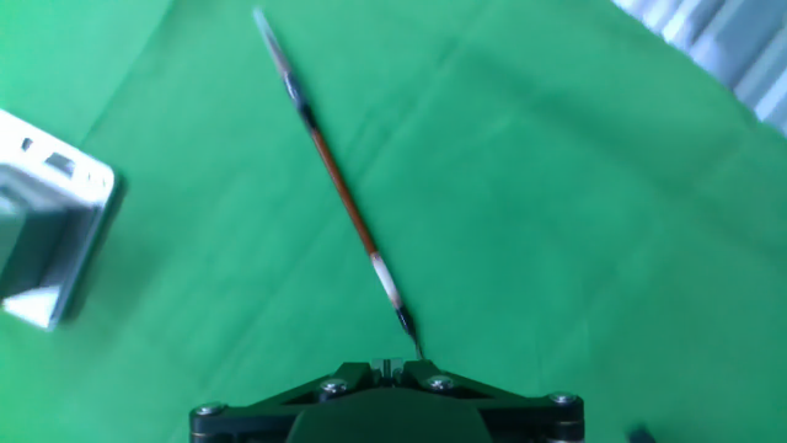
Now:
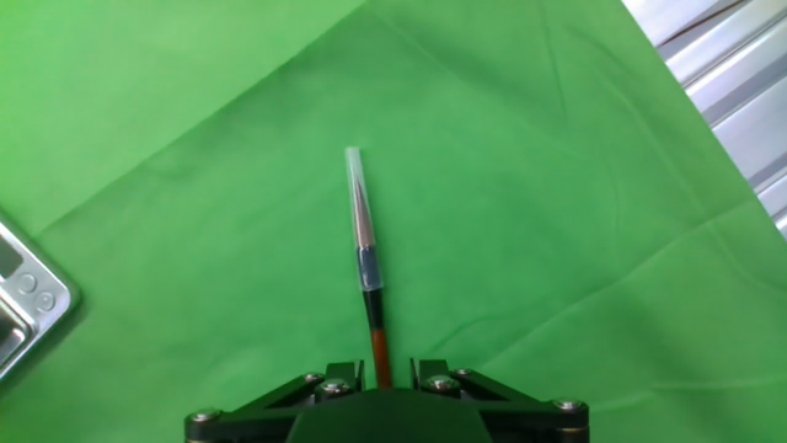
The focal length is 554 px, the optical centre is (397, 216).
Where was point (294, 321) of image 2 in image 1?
[262, 150]
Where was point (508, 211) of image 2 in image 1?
[379, 24]
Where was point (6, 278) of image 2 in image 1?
[70, 179]
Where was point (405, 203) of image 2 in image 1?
[308, 44]
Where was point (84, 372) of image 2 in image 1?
[140, 227]
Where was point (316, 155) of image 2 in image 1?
[238, 31]
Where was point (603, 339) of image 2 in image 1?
[471, 92]
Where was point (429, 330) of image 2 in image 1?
[353, 126]
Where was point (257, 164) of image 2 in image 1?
[202, 50]
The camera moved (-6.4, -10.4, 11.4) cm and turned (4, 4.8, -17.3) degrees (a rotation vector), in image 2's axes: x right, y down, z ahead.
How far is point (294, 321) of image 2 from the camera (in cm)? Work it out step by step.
Match in image 1: (262, 150)
Lens distortion: small
With the camera's turn undone = (262, 150) rotated by (-4, -4.8, 17.3) degrees = (234, 143)
Disparity in y = 143 - 321 = -178 px
Pixels from centre = 143 - 216 = -73 px
Depth = (focal length * move down - pixels from centre * move ahead) / disparity = (554 * (-10.4) - (-73) * 11.4) / (-178) = (-5761.6 - (-832.2)) / (-178) = -4929.4 / (-178) = 27.7 cm
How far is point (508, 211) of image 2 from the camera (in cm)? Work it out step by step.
Match in image 1: (379, 24)
Lens distortion: small
With the camera's turn undone = (379, 24) rotated by (-4, -4.8, 17.3) degrees = (385, 62)
Disparity in y = 62 - 211 = -149 px
Pixels from centre = 62 - 216 = -154 px
Depth = (focal length * move down - pixels from centre * move ahead) / disparity = (554 * (-10.4) - (-154) * 11.4) / (-149) = (-5761.6 - (-1755.6)) / (-149) = -4006 / (-149) = 26.9 cm
